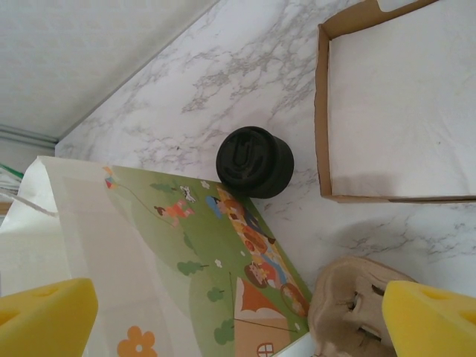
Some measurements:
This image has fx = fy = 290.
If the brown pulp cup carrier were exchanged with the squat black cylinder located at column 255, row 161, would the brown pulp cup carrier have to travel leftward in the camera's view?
yes

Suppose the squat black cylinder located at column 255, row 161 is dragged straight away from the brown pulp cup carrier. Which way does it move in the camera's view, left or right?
left

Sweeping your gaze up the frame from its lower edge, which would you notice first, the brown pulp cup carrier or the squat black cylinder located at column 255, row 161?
the brown pulp cup carrier

